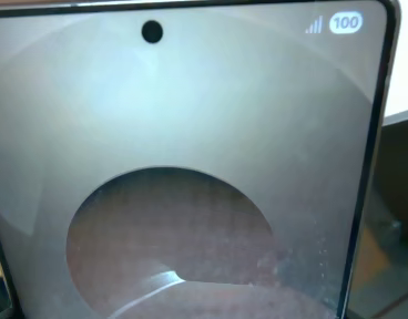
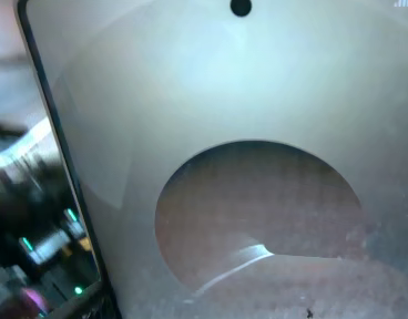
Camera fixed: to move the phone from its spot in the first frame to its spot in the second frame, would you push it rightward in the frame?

yes

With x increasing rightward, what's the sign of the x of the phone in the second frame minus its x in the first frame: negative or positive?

positive

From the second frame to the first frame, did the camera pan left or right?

right

